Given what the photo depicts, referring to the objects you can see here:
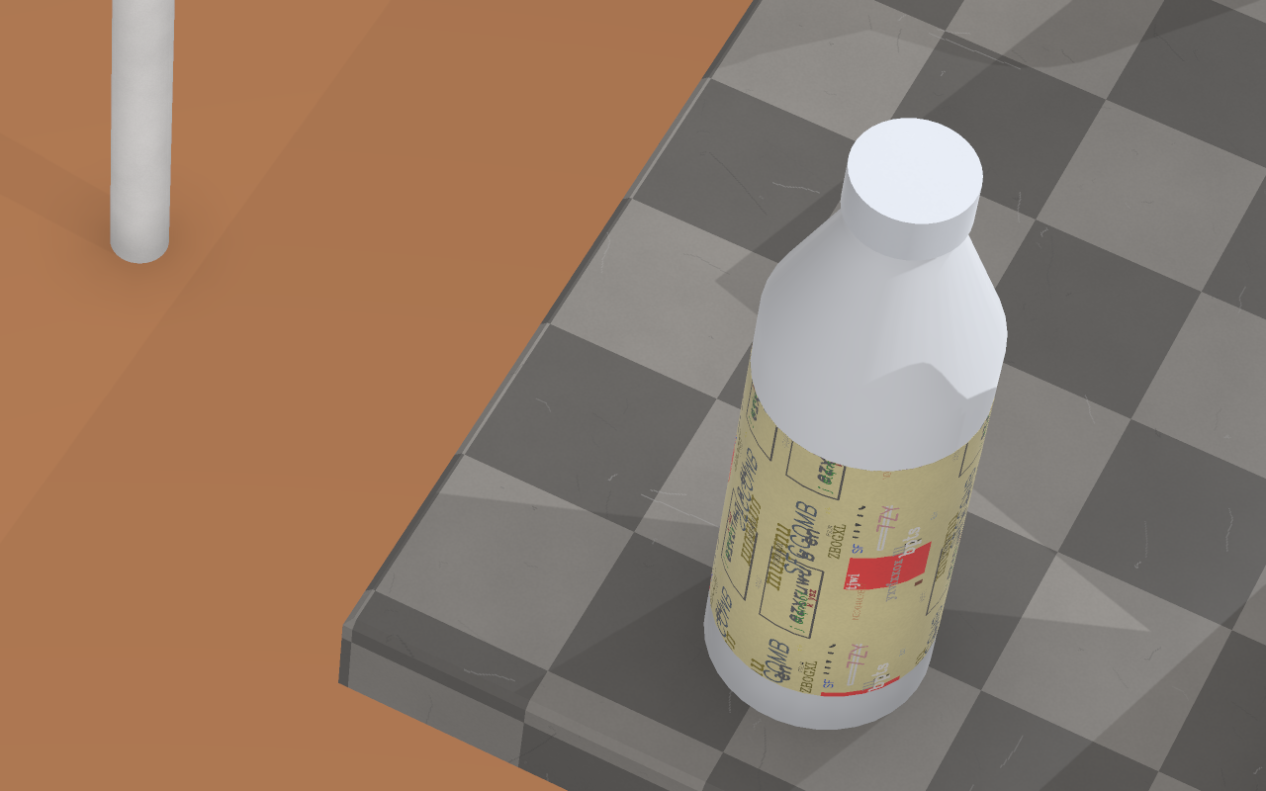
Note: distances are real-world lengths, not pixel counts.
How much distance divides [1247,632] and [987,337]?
0.162 m

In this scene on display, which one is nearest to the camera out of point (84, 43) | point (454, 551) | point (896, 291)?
point (896, 291)

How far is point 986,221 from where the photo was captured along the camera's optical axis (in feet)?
4.413

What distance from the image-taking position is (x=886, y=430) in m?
1.145

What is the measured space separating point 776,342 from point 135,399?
4.072 feet

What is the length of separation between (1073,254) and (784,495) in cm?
19.3

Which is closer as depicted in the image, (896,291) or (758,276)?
(896,291)

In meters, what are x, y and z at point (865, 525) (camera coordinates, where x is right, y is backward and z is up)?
(0.054, -1.175, -0.030)

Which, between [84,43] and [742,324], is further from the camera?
[84,43]

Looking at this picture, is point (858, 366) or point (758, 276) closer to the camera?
point (858, 366)

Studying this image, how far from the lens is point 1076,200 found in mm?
1352

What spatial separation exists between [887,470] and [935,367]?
0.104 feet

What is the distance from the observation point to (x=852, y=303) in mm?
1131

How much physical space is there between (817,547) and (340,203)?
4.192 ft

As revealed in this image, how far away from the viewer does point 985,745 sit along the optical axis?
124.6cm

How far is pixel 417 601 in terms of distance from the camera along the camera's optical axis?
4.124ft

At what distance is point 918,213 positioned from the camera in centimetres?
110.9

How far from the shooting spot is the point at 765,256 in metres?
1.332

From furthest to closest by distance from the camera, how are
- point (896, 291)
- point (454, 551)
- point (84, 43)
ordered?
1. point (84, 43)
2. point (454, 551)
3. point (896, 291)

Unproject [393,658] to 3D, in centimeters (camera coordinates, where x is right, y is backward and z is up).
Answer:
(-5.9, -125.3, -6.5)

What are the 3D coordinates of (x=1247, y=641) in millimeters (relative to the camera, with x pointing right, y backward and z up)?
(154, -1272, -62)

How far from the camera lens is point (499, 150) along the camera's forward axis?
2471mm

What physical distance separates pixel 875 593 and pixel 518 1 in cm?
135.7
